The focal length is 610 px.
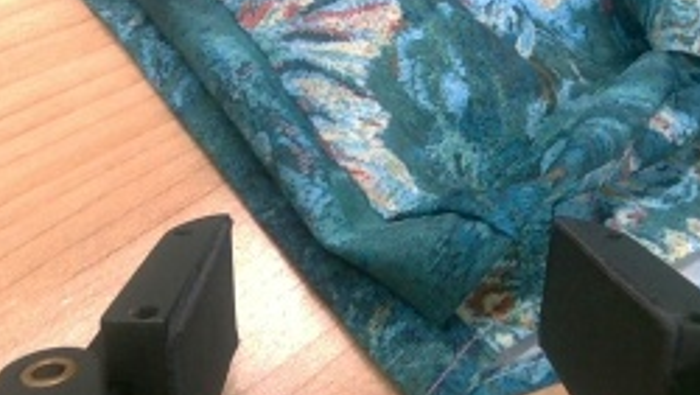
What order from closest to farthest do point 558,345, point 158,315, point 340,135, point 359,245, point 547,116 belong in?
point 158,315 < point 558,345 < point 359,245 < point 340,135 < point 547,116

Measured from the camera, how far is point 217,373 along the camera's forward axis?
0.284ft

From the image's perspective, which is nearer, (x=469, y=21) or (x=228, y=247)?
(x=228, y=247)

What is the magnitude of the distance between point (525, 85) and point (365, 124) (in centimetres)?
4.6

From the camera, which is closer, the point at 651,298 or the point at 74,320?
the point at 651,298

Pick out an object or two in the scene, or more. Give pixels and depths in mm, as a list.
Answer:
- teal floral cloth (527, 82): 162 mm

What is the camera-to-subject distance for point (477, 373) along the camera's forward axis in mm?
118

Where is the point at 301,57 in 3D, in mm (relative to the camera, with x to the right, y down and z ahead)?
(-12, -33, 147)

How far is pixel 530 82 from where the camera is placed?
0.16 m

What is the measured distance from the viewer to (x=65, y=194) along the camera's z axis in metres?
0.13

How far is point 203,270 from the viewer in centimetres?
8.3

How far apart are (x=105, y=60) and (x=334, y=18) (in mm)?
59

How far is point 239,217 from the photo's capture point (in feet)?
0.44

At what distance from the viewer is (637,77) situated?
0.14 m

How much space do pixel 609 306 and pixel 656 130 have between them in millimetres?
78

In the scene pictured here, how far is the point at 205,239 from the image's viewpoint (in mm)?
89

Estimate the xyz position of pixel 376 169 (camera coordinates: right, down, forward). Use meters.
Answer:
(0.006, -0.006, 0.139)

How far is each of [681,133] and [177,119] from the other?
0.12m
